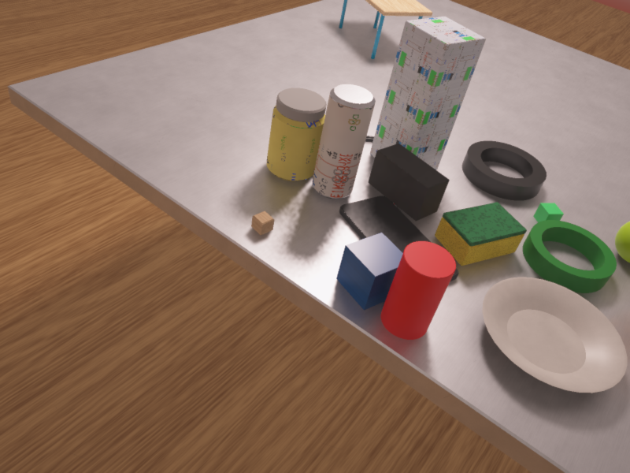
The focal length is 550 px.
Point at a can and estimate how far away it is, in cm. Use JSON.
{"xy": [342, 140], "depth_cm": 63.5}
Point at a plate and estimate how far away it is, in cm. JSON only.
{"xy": [554, 334], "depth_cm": 57.4}
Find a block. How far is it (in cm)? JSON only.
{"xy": [262, 223], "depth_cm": 60.9}
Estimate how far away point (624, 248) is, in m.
0.678
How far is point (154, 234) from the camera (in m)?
1.540
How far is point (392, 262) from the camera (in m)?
0.548
